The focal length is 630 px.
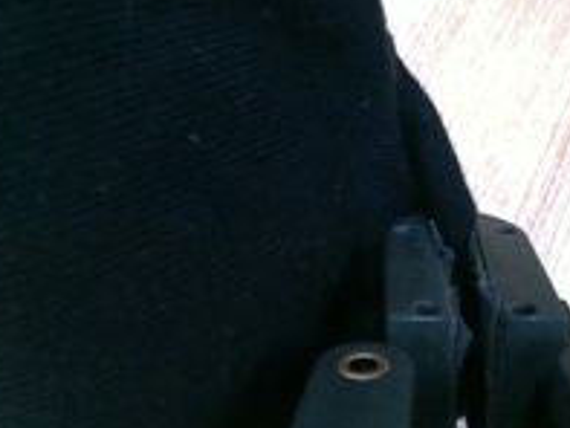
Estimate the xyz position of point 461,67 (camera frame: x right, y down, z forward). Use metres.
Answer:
(0.036, -0.029, 0.123)

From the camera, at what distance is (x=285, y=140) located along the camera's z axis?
73 millimetres

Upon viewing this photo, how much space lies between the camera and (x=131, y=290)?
0.218 feet

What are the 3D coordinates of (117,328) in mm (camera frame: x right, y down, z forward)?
(-17, 12, 67)

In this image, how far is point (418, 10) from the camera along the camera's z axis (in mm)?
126

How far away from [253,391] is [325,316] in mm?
14

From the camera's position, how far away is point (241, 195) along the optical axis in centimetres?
7.1

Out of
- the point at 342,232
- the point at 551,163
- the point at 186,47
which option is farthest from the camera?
the point at 551,163

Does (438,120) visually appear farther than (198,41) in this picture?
Yes

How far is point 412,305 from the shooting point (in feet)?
0.247

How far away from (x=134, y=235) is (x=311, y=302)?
1.06 inches

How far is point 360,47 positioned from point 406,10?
5.6 centimetres

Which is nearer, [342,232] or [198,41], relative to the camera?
[198,41]

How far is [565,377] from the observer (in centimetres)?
6.2

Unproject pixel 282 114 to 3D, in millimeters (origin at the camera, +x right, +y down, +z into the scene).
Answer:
(0, -11, 71)

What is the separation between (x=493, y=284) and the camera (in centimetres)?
7.7

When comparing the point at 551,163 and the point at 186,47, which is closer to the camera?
the point at 186,47

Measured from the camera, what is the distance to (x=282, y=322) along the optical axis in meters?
0.080

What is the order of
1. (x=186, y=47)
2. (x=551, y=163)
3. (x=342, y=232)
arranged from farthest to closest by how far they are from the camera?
(x=551, y=163)
(x=342, y=232)
(x=186, y=47)

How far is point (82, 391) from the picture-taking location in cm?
6.8

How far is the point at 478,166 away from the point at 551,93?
0.074ft

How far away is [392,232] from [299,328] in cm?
2.1
